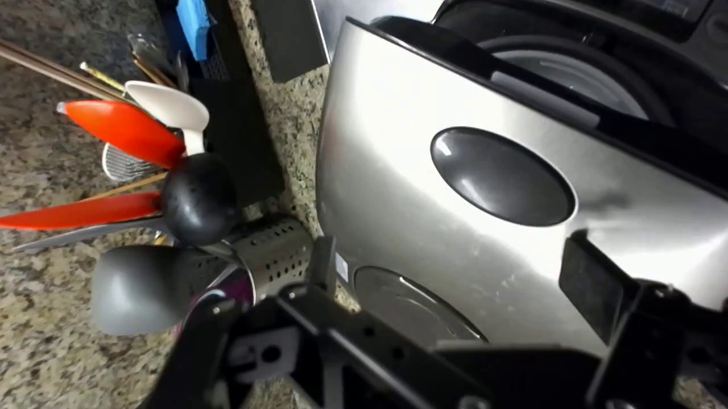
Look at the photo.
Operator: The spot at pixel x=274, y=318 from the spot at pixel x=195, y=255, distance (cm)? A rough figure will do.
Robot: 33
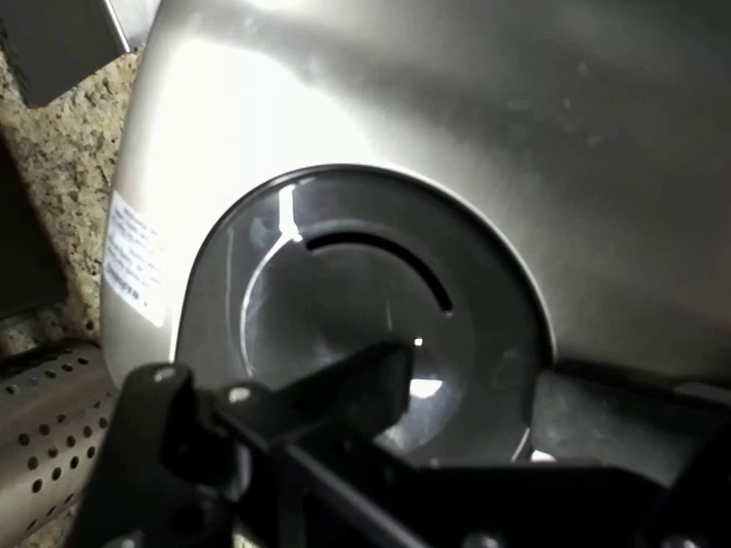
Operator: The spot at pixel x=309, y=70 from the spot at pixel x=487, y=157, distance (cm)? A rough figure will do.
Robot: 5
